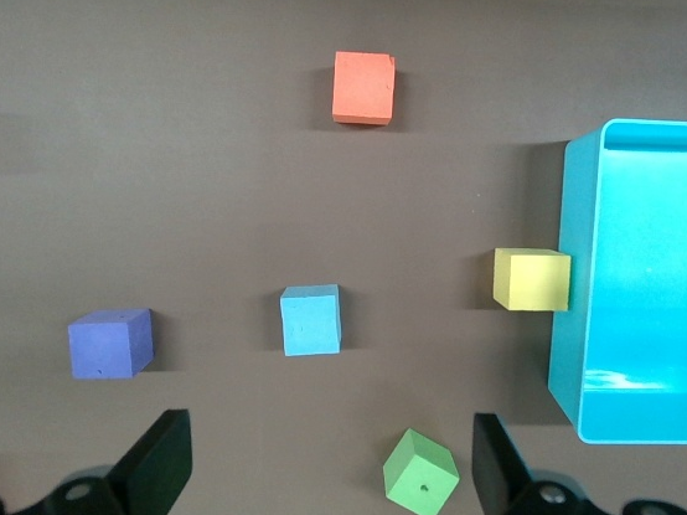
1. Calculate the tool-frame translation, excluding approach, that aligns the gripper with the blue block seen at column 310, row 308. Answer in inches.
1.8 in left / 1.6 in down.
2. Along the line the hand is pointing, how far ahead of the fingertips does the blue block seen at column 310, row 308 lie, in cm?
33.1 cm.
